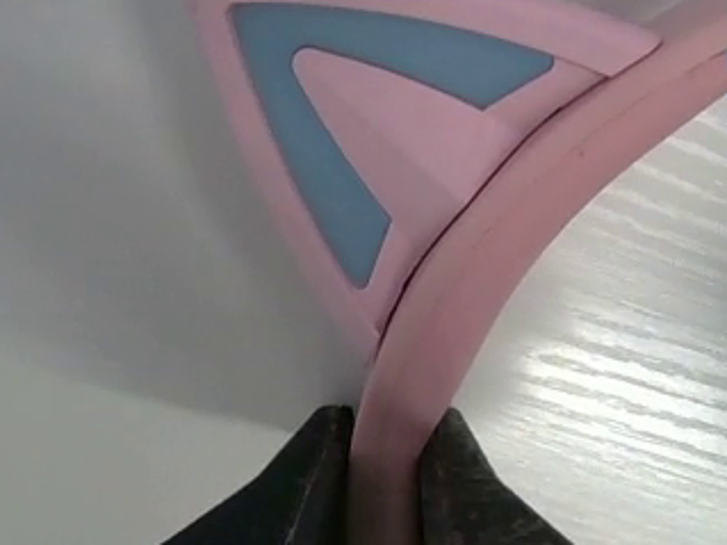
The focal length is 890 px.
the surface at <222, 49> to the surface at <26, 495> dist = 9.4 cm
the surface at <254, 286> to the surface at <222, 375> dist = 1.8 cm
the surface at <283, 153> to the surface at <470, 379> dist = 5.4 cm
